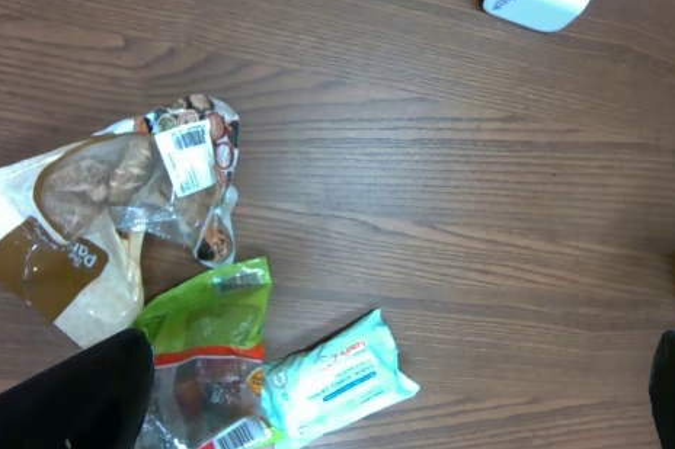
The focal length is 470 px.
1. I need the approach-axis distance from the fingertips to the packet at pixel [332, 384]. Report lengths in cm.
around 21.6cm
2. gripper has to go right for the packet at pixel [332, 384]?
no
3. which way in the cam pic up or down so the jaws face the packet at pixel [332, 384]
down
